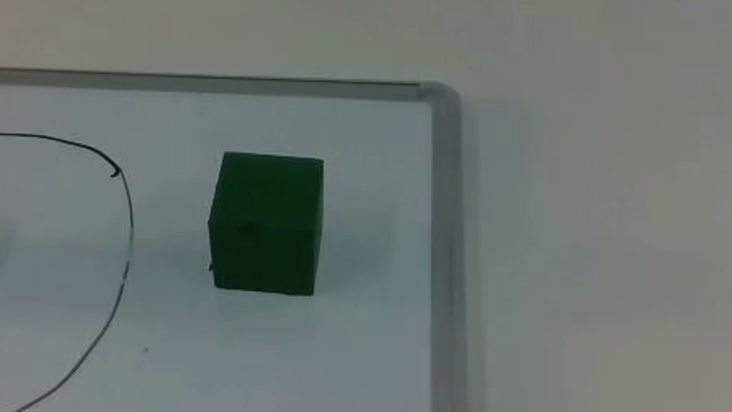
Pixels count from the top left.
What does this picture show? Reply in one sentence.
The picture shows a green block resting on a grey-framed whiteboard, next to a curved black line.
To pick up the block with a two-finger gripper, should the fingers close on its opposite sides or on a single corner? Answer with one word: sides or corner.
Sides
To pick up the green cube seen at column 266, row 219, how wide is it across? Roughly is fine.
5 centimeters
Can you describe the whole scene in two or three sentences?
A dark green cube sits on a whiteboard with a grey frame and a rounded corner. To the left of the cube, a curved black line is drawn on the board. Beyond the frame is a plain, pale surface.
